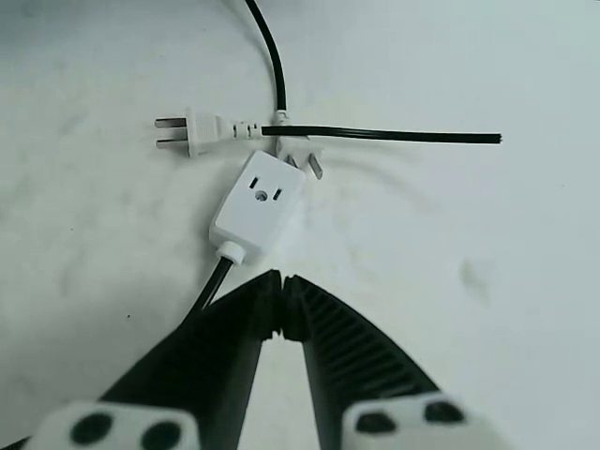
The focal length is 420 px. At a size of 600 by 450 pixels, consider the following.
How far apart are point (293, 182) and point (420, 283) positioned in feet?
0.269

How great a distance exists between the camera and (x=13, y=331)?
0.159 meters

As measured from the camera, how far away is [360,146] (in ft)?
0.811

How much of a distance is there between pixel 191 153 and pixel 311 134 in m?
0.065

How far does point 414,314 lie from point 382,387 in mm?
124

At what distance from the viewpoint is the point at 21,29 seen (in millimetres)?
226

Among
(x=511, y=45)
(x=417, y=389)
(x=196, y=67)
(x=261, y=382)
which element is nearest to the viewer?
(x=417, y=389)

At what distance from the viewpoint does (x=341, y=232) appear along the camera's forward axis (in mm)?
216

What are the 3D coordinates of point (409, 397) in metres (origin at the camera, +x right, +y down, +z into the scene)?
(0.022, 0.034, 0.084)

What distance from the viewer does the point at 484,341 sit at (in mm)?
207

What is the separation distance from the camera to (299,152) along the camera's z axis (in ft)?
0.720

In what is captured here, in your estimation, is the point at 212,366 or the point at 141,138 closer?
the point at 212,366

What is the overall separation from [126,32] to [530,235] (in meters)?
0.259

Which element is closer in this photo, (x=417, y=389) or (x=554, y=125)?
(x=417, y=389)

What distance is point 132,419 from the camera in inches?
2.98

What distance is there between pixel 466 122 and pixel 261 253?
17.8cm

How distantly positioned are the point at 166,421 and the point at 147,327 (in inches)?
4.05

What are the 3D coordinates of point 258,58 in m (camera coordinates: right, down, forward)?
(-0.022, -0.099, 0.259)

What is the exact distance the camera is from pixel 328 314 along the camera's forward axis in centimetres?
11.7

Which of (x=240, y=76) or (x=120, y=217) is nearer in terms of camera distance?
(x=120, y=217)

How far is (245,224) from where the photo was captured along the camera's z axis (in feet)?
0.599

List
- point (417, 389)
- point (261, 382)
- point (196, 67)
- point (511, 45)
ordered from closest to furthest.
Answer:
1. point (417, 389)
2. point (261, 382)
3. point (196, 67)
4. point (511, 45)

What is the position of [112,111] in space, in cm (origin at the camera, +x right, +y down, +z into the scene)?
(-9.2, -5.6, 21.5)
